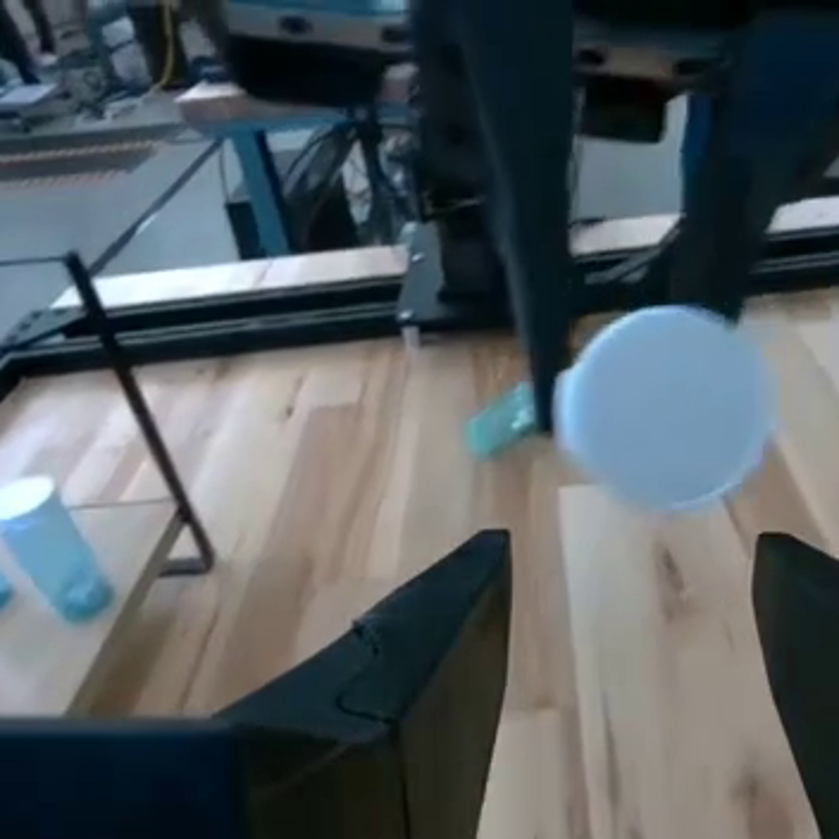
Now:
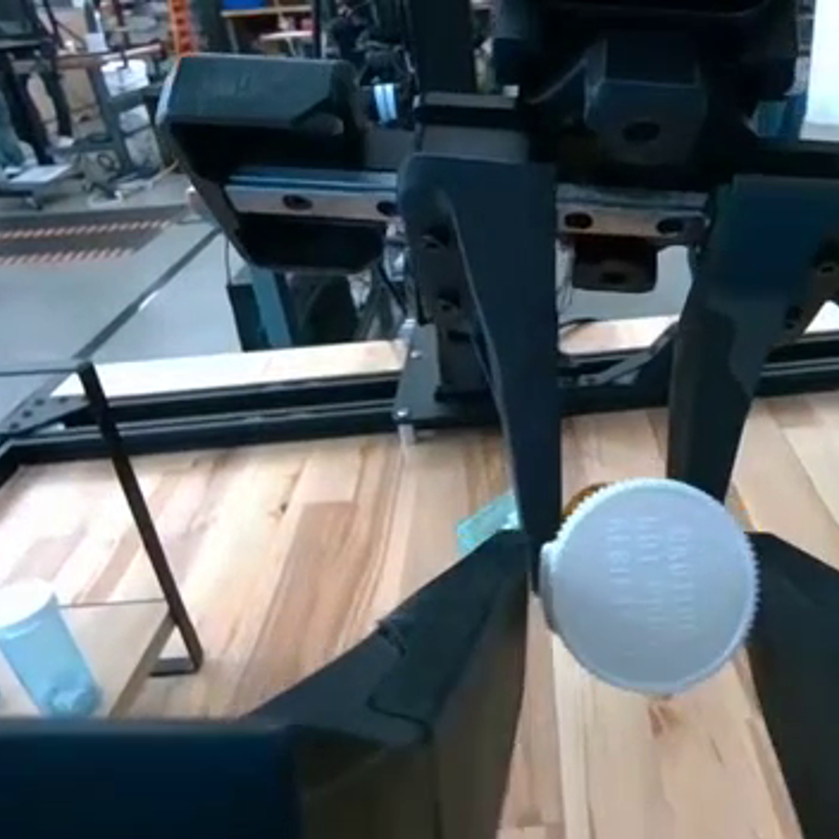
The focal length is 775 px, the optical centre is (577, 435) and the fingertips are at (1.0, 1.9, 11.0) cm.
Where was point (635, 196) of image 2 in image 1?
[651, 34]
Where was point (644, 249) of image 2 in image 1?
[657, 95]
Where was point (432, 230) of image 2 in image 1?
[442, 51]
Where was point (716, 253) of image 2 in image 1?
[736, 96]
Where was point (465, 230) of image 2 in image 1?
[477, 54]
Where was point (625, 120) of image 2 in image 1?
out of view
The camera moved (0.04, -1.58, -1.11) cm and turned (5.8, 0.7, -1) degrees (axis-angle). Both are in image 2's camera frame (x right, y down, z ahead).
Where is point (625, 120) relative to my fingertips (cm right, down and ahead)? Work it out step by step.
In image 1: out of view, so can't triangulate
Depth by eye: about 14.5 cm
Right of the camera = (x - centre x) * depth / focal length = (625 - 577) * 14.5 / 775 = 0.9 cm
Down from the camera = (y - centre y) * depth / focal length = (120 - 435) * 14.5 / 775 = -5.9 cm
Offset = (right, down, depth) - fingertips = (0.9, -5.9, 14.5) - (1.0, 1.9, 11.0) = (-0.1, -7.8, 3.5) cm
Between the fingers? no
